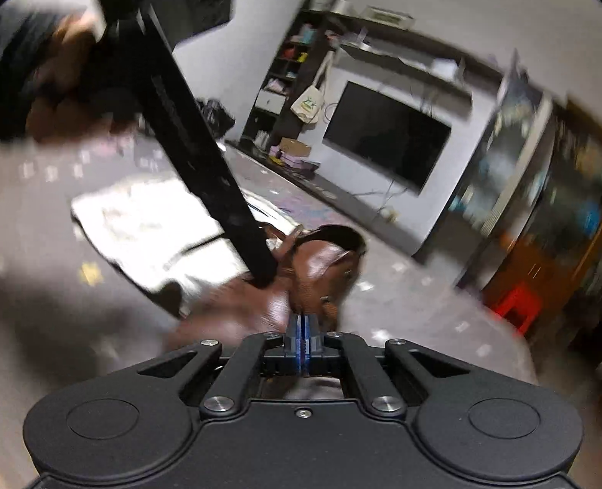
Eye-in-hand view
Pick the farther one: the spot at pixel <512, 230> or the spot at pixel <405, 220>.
the spot at pixel <405, 220>
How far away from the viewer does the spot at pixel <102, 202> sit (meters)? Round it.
0.3 metres
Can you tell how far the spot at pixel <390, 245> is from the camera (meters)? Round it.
1.9 metres
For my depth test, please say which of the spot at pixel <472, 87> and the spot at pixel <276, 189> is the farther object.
the spot at pixel <472, 87>
